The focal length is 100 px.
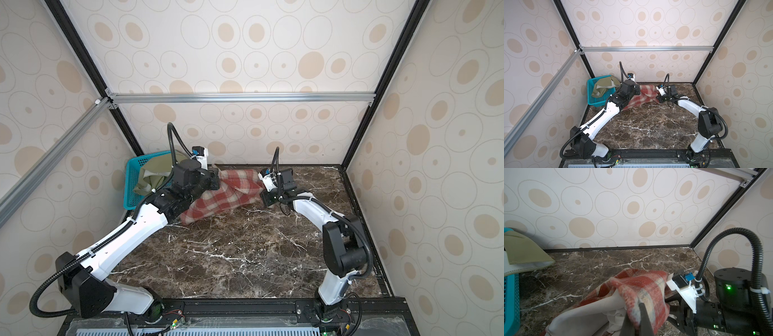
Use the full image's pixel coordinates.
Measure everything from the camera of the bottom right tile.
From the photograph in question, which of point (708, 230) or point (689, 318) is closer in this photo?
point (689, 318)

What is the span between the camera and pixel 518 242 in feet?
0.98

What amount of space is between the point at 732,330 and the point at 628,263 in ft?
1.32

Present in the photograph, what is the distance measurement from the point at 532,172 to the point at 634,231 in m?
0.41

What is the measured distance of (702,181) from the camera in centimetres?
45.4

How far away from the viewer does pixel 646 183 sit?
1.305ft

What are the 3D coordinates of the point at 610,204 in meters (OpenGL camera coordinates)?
(-0.117, 0.185, -0.417)

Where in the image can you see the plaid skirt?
(648, 291)

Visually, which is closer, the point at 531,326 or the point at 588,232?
the point at 531,326

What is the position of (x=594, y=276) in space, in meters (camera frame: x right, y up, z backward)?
(-0.190, -0.099, -0.424)

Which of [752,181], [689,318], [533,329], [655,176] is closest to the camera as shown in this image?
[689,318]

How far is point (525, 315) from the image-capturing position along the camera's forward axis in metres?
0.29

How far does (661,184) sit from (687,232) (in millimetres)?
395

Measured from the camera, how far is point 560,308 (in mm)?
326

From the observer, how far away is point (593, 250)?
506 millimetres

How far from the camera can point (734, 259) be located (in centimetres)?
58.0

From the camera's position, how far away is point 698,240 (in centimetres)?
75.3

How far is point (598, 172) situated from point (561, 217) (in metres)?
0.22
